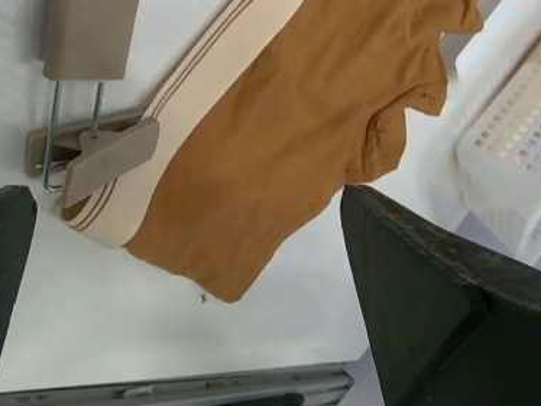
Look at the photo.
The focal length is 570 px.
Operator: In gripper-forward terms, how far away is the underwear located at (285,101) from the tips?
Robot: 13 centimeters.
